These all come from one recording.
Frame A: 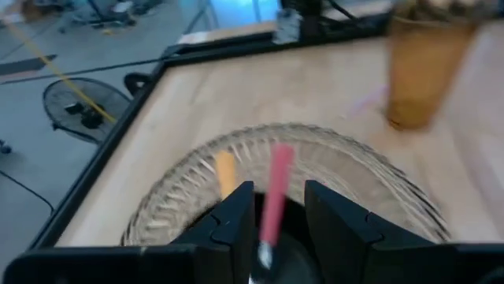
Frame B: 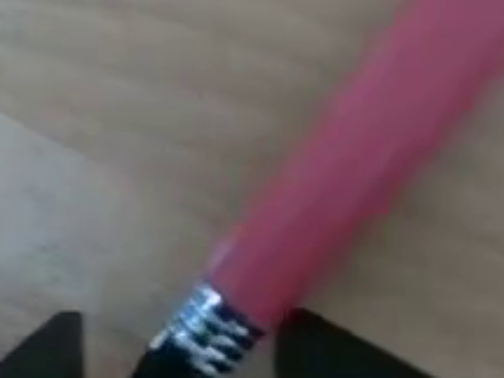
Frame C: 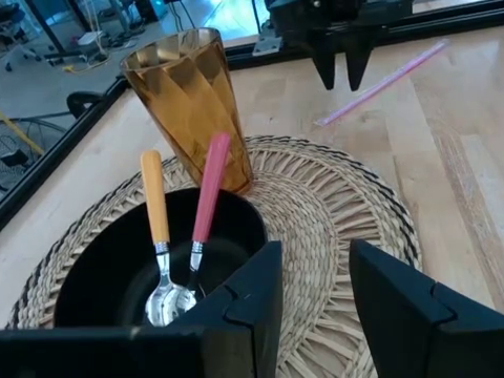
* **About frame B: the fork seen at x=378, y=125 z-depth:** 3.8 inches
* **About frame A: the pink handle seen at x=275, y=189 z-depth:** 9.7 inches
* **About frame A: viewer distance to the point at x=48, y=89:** 57.8 inches
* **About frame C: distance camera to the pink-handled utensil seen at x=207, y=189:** 11.4 inches
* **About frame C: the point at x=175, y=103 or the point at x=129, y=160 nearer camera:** the point at x=175, y=103
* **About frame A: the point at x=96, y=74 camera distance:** 112.5 inches
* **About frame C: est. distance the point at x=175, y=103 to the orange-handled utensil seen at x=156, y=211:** 3.6 inches
